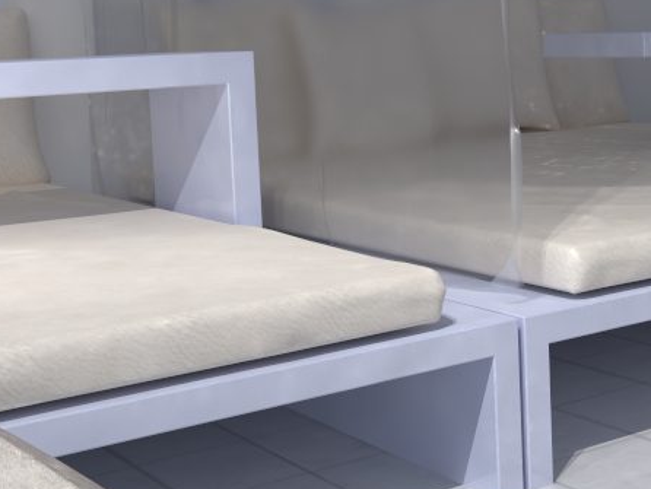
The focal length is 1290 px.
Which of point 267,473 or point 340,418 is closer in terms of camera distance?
point 267,473

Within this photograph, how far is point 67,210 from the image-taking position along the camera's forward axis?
3019 mm

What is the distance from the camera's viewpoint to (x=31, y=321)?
187 cm

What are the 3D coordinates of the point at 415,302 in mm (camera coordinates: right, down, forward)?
(142, 92, 2055)

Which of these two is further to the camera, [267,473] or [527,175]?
[527,175]

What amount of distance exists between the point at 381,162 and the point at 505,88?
39 cm

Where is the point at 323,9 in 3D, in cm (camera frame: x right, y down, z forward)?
(-1, -47, 256)

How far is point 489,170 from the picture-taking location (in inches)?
87.8

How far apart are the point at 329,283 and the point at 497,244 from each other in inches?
16.2

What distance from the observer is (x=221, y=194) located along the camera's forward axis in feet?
9.22

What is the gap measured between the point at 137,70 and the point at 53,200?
0.69 m

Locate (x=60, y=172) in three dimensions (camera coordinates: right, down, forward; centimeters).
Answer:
(-76, -21, 384)

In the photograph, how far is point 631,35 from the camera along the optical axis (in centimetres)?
335

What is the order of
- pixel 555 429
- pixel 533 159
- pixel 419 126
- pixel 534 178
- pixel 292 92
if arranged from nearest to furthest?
pixel 419 126 < pixel 555 429 < pixel 292 92 < pixel 534 178 < pixel 533 159

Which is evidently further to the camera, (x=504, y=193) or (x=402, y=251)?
(x=402, y=251)

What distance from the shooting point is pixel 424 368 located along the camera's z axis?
2063mm

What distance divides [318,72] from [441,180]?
1.37ft

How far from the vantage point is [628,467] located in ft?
7.50

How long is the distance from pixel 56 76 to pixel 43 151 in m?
1.30

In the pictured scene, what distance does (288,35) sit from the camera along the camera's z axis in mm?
2663

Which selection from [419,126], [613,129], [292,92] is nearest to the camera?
[419,126]

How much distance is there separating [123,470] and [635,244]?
3.35 feet

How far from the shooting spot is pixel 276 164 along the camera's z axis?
288cm
